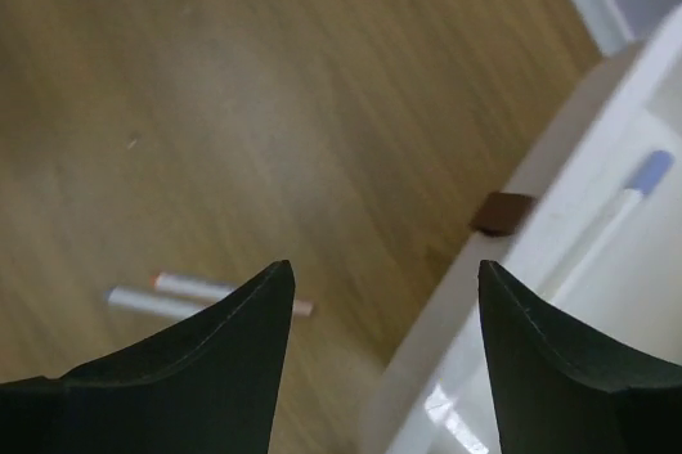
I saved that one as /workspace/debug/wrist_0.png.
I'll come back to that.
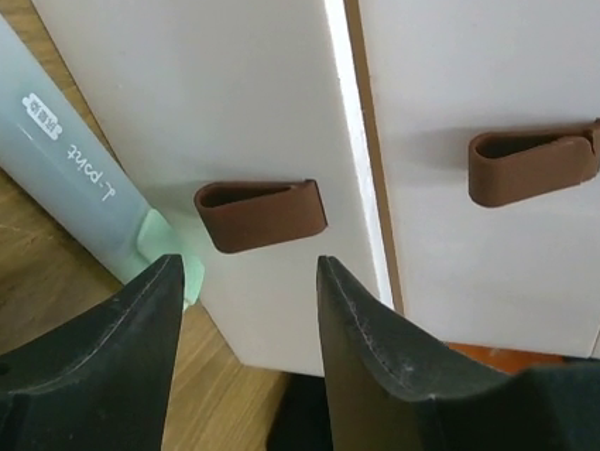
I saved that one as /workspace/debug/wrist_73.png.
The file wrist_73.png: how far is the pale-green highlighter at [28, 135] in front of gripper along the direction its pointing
About 0.3 inches

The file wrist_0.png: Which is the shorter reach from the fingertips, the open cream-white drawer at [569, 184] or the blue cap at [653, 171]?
The open cream-white drawer

